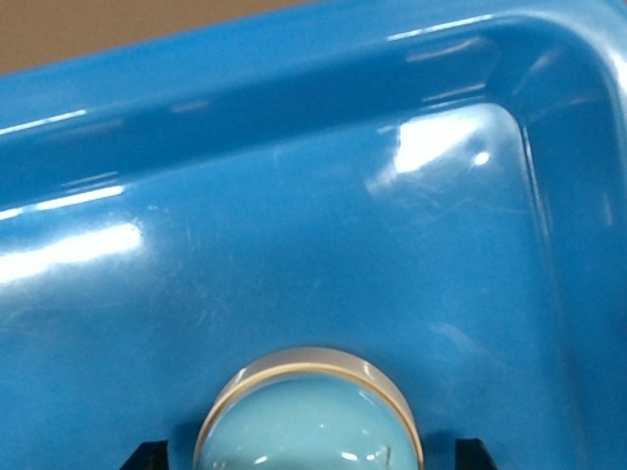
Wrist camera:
camera to pixel x=511, y=382 distance pls
Answer in a sentence.
Answer:
From the lens, pixel x=511, y=382 is about 0.146 m away.
What's the camera depth reading for the blue tray at x=316, y=88? Answer in a sentence.
Answer:
From the viewpoint of this photo, the blue tray at x=316, y=88 is 0.123 m away.
Need depth of pixel x=37, y=342 from the camera. Answer in a sentence.
Answer:
From the viewpoint of this photo, pixel x=37, y=342 is 0.154 m away.
how far apart the blue tray at x=316, y=88 and pixel x=553, y=448
Answer in a sentence.
Answer:
A string stretched from the blue tray at x=316, y=88 to pixel x=553, y=448 would measure 0.124 m.
Please determine whether pixel x=607, y=261 is closer to the camera than pixel x=553, y=448.
Answer:
Yes.
